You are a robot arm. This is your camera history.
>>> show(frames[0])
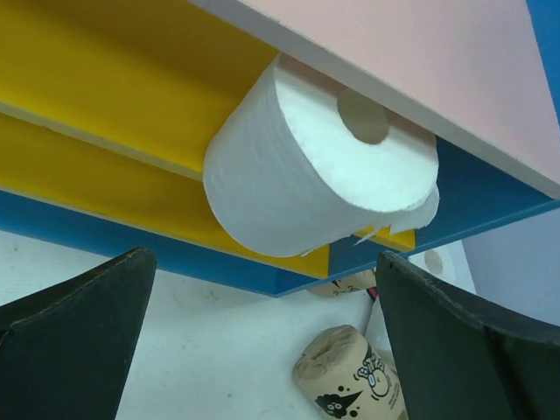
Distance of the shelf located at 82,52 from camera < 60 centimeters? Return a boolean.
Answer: true
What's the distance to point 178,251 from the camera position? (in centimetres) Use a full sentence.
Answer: Point 178,251 lies at roughly 50.4 centimeters from the camera.
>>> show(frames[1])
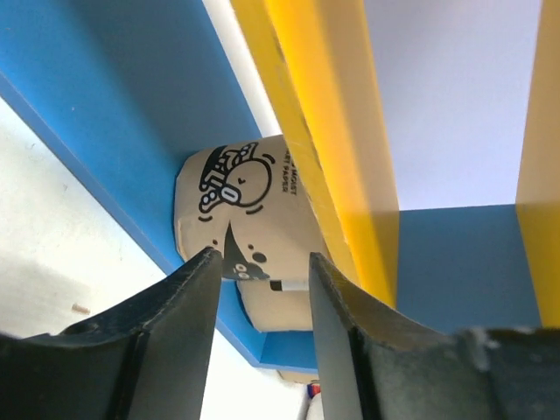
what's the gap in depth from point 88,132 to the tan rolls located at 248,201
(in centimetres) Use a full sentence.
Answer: The depth gap between point 88,132 and the farther tan rolls located at 248,201 is 3.7 centimeters.
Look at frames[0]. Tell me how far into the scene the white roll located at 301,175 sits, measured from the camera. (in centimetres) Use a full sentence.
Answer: The estimated depth of the white roll located at 301,175 from the camera is 17.9 centimeters.
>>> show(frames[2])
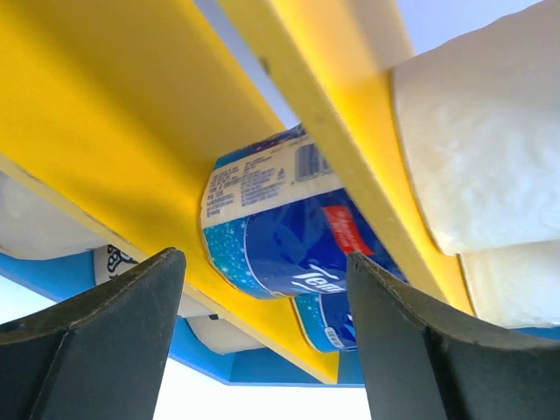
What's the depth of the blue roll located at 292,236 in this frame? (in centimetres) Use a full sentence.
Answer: The blue roll located at 292,236 is at a depth of 20.8 centimeters.
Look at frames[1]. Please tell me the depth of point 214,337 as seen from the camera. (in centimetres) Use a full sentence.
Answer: As far as I can tell, point 214,337 is 33.2 centimeters from the camera.
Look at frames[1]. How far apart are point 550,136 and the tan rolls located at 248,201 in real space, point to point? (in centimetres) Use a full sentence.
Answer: The segment joining point 550,136 and the tan rolls located at 248,201 has a length of 22.2 centimeters.
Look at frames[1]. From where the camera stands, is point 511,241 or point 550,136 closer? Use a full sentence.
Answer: Comparing point 511,241 and point 550,136, the smaller distance from the camera belongs to point 550,136.
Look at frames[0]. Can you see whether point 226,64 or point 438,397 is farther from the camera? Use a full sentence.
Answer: Of the pair point 226,64 and point 438,397, the one farther out is point 226,64.
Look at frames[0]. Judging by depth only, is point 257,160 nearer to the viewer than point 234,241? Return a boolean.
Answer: true
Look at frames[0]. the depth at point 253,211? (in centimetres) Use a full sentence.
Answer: From the lens, point 253,211 is about 21.5 centimeters away.
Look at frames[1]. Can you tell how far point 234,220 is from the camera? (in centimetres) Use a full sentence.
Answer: The distance from the camera to point 234,220 is 25.5 centimeters.
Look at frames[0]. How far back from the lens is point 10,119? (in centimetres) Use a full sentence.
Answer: The camera is separated from point 10,119 by 33.3 centimeters.
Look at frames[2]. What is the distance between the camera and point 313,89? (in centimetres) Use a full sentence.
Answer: The depth of point 313,89 is 10.6 centimeters.
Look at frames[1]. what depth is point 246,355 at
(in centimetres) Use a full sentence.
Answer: The camera sees point 246,355 at a depth of 37.2 centimeters.
